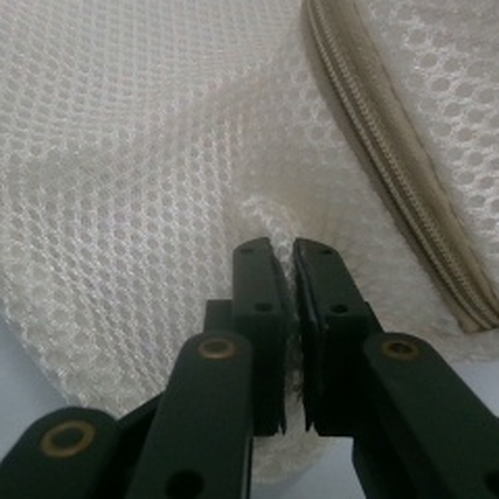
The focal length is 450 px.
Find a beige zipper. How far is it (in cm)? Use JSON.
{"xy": [391, 134], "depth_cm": 9.3}
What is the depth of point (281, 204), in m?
0.12
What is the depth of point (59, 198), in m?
0.12
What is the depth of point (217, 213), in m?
0.13
